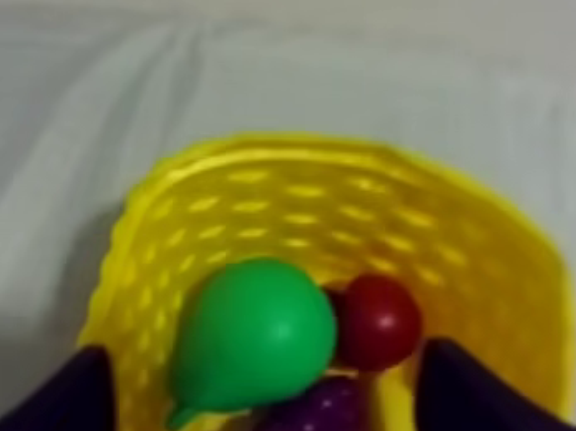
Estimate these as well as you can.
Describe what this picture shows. A yellow basket with small holes in its sides sits on a pale cloth and holds a shiny green pear-shaped object, a round red one and a dark purple one.
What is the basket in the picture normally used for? It is used for holding or carrying small items.
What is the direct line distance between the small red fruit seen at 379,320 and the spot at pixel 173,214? 11.4cm.
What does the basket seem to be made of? It seems to be made of plastic.
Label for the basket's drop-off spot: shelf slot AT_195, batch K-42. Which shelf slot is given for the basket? Shelf slot AT_195
